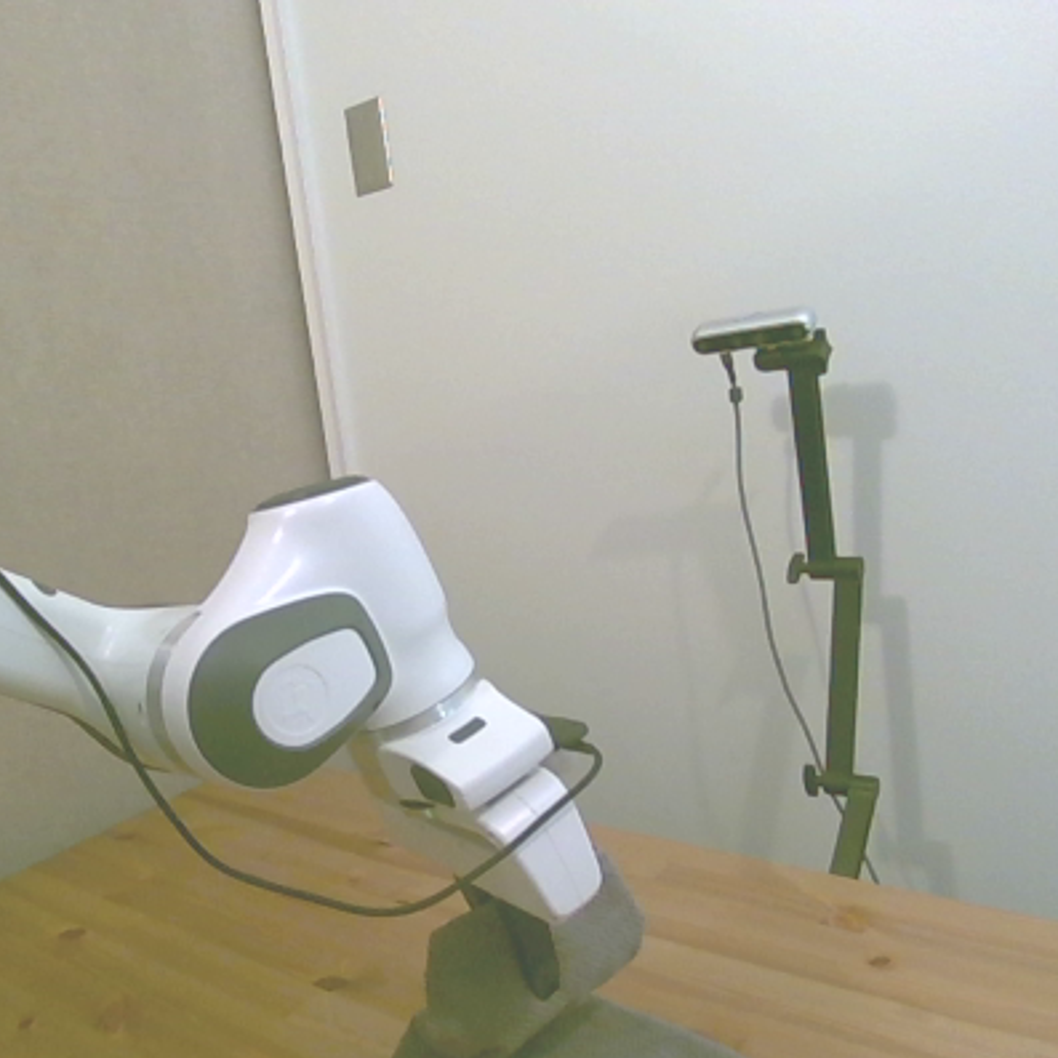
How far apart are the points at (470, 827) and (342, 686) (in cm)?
13.0
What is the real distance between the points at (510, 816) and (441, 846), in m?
0.113
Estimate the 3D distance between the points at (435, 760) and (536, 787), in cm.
5.4
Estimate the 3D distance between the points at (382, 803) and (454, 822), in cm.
9.6
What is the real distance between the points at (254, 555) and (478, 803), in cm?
16.9
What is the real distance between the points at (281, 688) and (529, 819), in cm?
14.5
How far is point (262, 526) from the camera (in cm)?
54.3
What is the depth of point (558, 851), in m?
0.544
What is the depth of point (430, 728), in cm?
56.8
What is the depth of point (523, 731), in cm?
55.2
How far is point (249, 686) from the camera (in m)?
0.491
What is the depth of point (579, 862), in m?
0.550
